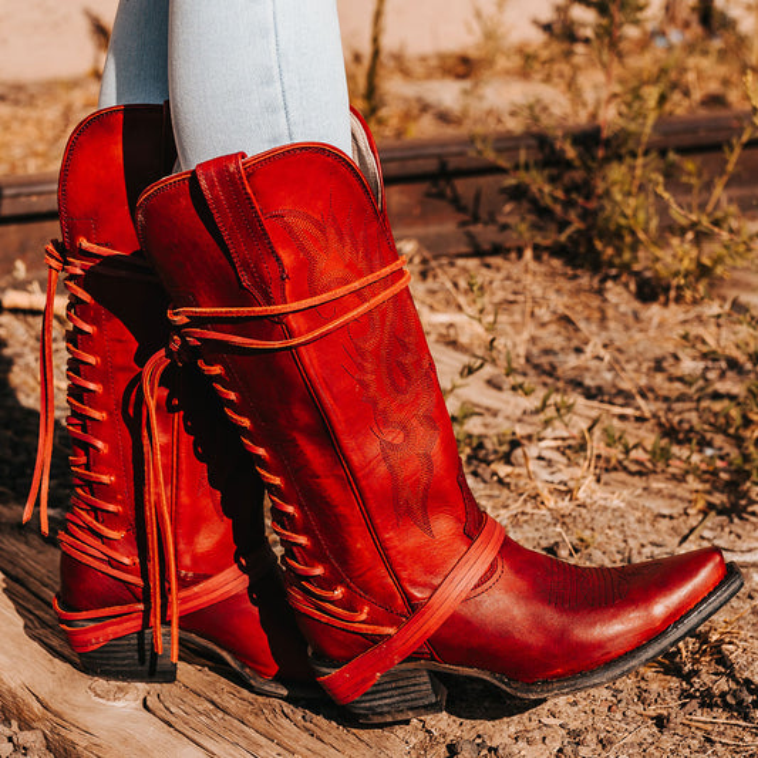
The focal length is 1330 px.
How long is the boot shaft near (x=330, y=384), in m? 0.316 metres
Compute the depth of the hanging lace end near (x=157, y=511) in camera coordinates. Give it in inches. 37.9 inches
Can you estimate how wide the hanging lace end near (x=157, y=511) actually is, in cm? 1.6 centimetres
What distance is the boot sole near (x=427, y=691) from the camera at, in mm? 925 millimetres
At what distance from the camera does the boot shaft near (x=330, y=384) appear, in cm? 86.6 centimetres
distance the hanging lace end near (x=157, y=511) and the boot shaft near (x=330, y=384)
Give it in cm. 18.5 centimetres
